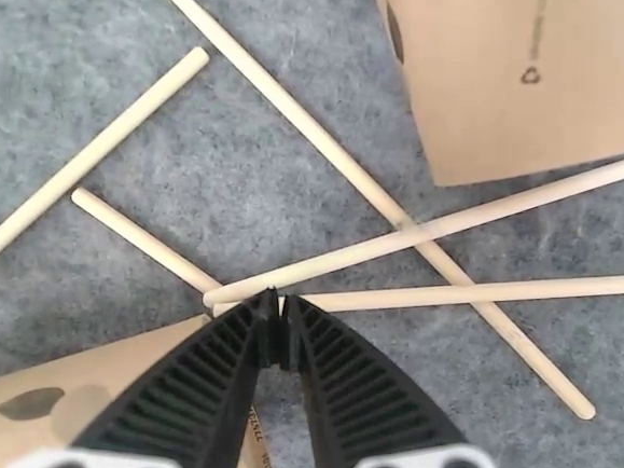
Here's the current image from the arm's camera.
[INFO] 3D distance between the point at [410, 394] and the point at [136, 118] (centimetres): 11.8
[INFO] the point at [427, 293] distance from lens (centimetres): 15.6
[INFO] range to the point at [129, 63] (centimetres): 15.7
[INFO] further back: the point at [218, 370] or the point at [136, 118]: point at [136, 118]
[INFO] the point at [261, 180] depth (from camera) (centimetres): 15.9
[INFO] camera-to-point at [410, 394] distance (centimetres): 9.4
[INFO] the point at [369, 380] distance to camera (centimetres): 9.9
